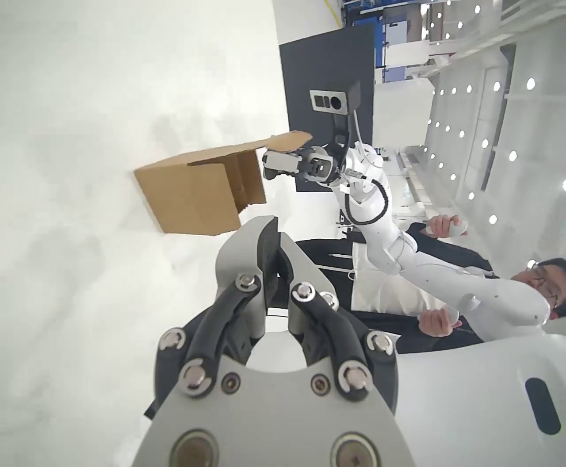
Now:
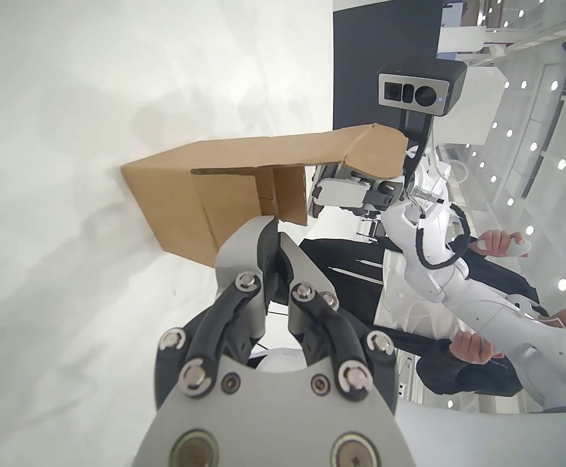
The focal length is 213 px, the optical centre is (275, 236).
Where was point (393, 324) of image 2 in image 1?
[367, 306]
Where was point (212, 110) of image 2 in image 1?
[195, 126]
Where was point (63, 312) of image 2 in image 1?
[97, 269]
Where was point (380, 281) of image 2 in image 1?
[352, 270]
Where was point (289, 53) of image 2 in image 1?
[250, 81]
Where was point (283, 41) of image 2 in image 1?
[244, 72]
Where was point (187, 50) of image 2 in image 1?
[175, 83]
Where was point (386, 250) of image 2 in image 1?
[354, 243]
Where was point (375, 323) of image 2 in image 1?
[352, 307]
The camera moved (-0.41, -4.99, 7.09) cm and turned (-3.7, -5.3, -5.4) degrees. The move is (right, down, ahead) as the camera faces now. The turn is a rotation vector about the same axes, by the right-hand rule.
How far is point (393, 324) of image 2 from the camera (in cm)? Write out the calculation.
Same point in image 1: (367, 306)
Lens distortion: small
With the camera's turn undone = (367, 306) rotated by (3.7, 5.3, 5.4) degrees = (383, 303)
Disparity in y = 303 - 324 = -21 px
Pixels from centre = 303 - 236 = 67 px
Depth = (focal length · move down - pixels from centre · move ahead) / disparity = (213 · (-4.99) - 67 · 7.09) / (-21) = (-1062.87 - 475.03) / (-21) = -1537.9 / (-21) = 73.2 cm
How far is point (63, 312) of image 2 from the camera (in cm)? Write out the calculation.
Same point in image 1: (97, 269)
Lens distortion: too large to triangulate
Estimated depth ≈ 13.7 cm
